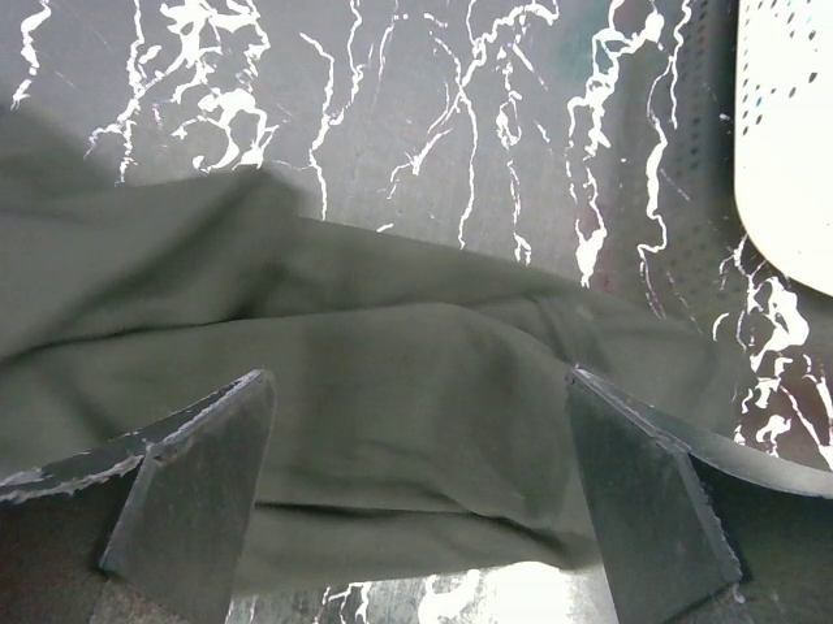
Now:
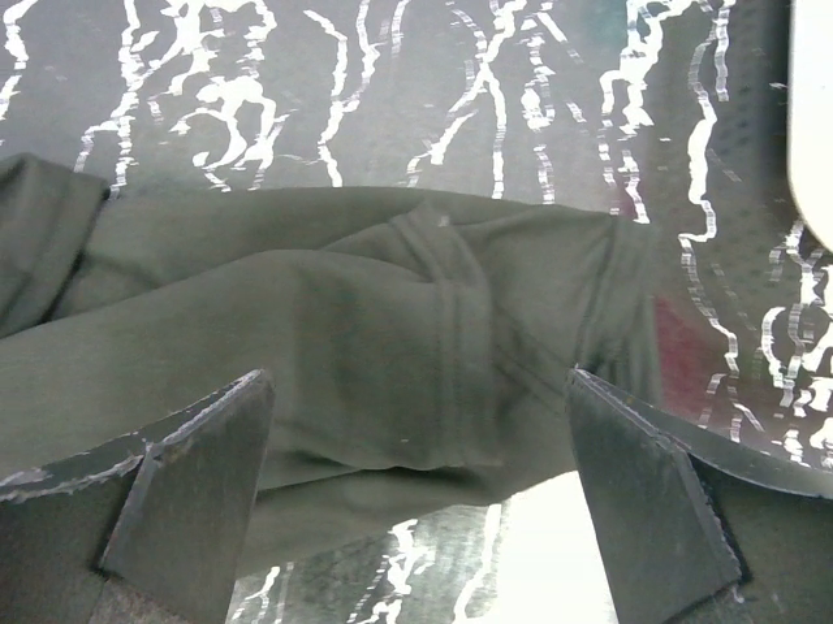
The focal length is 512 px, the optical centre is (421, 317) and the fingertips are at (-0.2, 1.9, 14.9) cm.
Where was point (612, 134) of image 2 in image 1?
[575, 153]
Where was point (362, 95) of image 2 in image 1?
[347, 110]
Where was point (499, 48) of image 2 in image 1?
[472, 74]
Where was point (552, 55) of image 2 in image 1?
[522, 82]
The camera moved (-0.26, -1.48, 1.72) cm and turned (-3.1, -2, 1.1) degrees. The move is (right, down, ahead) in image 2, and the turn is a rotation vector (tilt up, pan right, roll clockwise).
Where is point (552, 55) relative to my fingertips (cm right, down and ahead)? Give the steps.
In image 1: (522, 82)
Lens distortion: small
Without the rotation = (522, 82) rotated by (3.1, 2, -1.1) degrees = (539, 43)
Shift in x = 539 − 552 = -13 px
Pixels from centre = 539 − 421 = 118 px
Depth = (focal length × move right − pixels from centre × move ahead) ÷ shift = (512 × (-0.26) − 118 × 1.72) ÷ (-13) = (-133.12 − 202.96) ÷ (-13) = -336.08 ÷ (-13) = 25.9 cm
Right of the camera ≈ 6.7 cm
Down from the camera ≈ -13.5 cm
Offset = (right, down, depth) − fingertips = (6.7, -13.5, 25.9) − (-0.2, 1.9, 14.9) = (6.9, -15.4, 11.0) cm
Would the fingertips close on that exact spot? no
